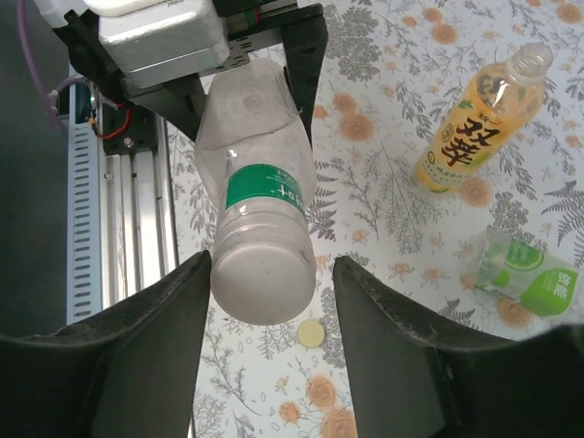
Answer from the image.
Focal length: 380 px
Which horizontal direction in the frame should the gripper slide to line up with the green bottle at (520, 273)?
right
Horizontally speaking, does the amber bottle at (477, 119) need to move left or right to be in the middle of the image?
left
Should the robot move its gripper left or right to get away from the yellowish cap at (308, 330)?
left
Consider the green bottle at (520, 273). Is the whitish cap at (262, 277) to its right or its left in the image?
left
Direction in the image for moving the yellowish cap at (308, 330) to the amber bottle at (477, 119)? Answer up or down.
up
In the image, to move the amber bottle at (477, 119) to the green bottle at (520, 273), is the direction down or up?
down
